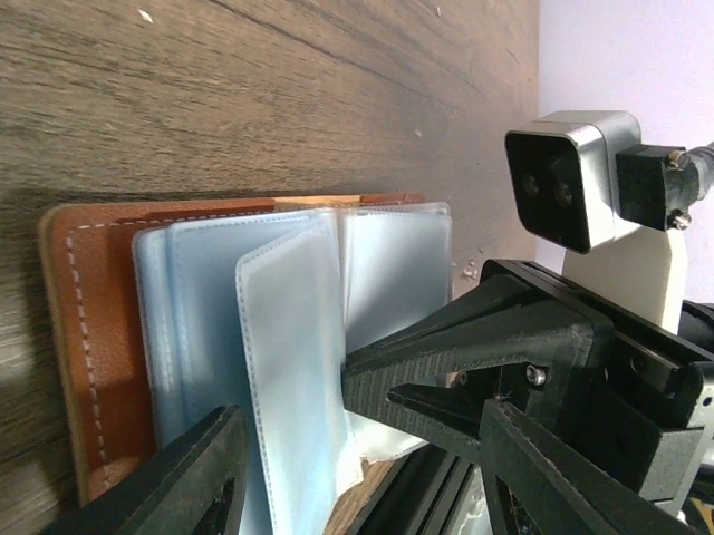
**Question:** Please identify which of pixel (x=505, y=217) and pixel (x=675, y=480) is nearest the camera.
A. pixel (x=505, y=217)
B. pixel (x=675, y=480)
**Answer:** B

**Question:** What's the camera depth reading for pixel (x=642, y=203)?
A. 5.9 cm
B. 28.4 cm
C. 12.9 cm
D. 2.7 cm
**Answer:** C

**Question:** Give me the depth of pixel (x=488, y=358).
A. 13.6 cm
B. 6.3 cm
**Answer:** A

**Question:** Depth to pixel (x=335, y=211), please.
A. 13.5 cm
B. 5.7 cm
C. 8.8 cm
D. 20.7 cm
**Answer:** A

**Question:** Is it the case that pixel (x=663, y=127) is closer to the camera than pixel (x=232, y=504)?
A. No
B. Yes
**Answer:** A

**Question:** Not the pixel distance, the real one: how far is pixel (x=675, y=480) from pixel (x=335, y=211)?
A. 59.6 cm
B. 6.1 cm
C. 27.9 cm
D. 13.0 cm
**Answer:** D

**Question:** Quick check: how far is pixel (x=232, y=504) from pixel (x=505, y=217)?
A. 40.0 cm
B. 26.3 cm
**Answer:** A

